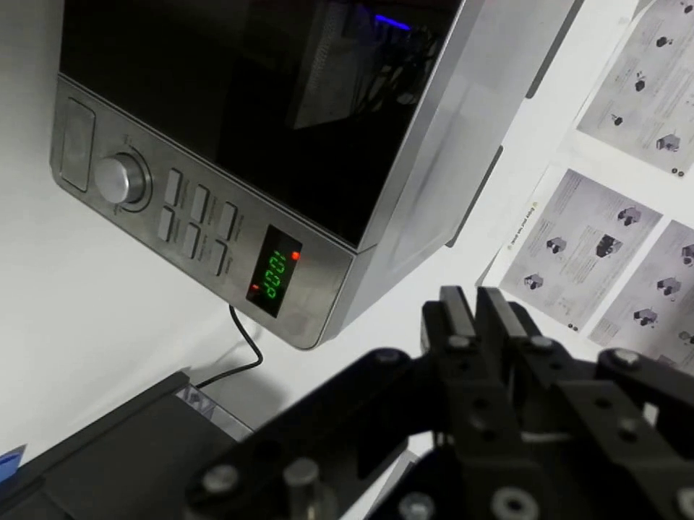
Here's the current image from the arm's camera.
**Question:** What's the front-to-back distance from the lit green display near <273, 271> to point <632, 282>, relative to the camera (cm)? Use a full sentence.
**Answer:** Subtracting the depth of the lit green display near <273, 271> from that of point <632, 282> gives 26.1 cm.

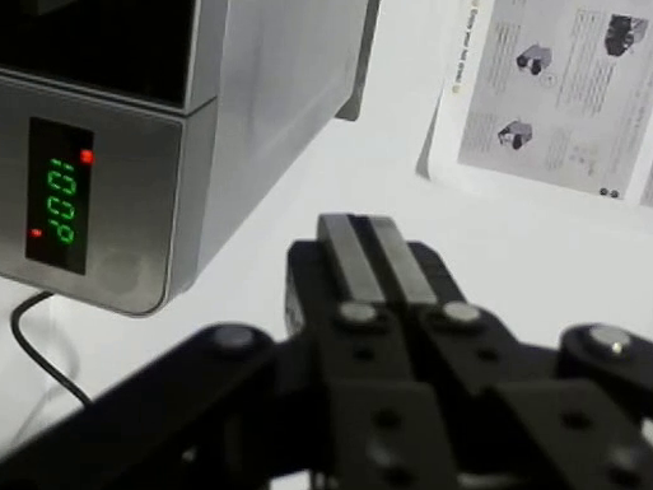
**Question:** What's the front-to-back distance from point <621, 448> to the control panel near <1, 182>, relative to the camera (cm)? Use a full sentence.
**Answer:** Subtracting the depth of point <621, 448> from that of the control panel near <1, 182> gives 21.2 cm.

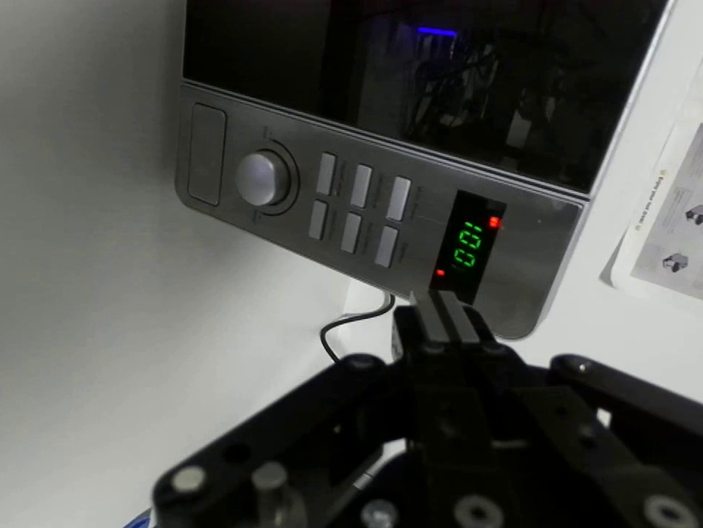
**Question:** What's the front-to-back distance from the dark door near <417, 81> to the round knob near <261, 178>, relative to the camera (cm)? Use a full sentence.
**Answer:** Subtracting the depth of the dark door near <417, 81> from that of the round knob near <261, 178> gives 5.0 cm.

